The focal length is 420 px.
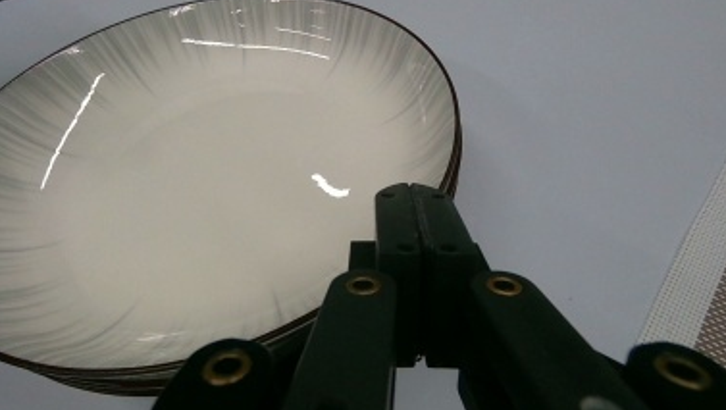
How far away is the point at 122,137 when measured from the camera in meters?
0.20

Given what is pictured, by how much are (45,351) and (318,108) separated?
0.462 ft

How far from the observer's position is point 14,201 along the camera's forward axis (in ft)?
0.53

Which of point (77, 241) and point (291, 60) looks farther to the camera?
point (291, 60)

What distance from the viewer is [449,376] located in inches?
5.25

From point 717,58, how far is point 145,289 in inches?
11.97

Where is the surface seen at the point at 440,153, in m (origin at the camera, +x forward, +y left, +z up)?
(0.151, -0.028, 0.019)

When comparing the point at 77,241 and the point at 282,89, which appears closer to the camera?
the point at 77,241

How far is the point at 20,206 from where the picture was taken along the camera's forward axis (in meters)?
0.16

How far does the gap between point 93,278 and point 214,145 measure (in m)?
0.08

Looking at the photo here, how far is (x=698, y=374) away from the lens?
0.170ft

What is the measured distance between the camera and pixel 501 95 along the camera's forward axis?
0.726ft

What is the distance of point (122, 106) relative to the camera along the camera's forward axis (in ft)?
0.66

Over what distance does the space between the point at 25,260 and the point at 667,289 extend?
222 millimetres

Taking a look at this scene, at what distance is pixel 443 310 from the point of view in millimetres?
77

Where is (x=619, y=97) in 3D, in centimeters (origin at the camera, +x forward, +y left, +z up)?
(21.2, -13.3, 5.6)

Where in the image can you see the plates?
[205, 166]

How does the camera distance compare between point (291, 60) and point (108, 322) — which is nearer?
point (108, 322)
